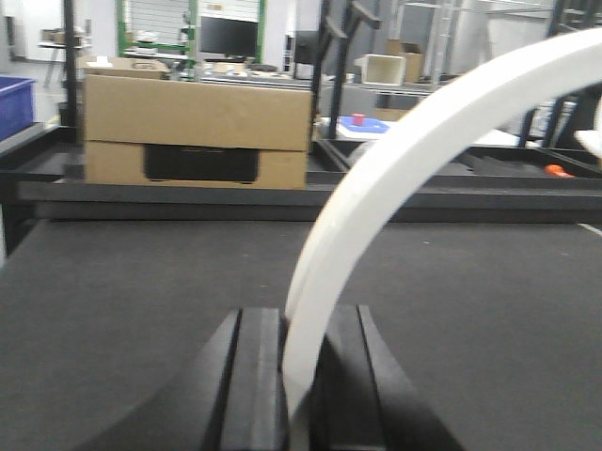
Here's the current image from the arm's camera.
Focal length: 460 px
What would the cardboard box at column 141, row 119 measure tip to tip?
approx. 45.1 centimeters
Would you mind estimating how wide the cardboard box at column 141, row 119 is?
approx. 21.4 centimeters
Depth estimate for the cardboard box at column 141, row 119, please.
approx. 93.7 centimeters
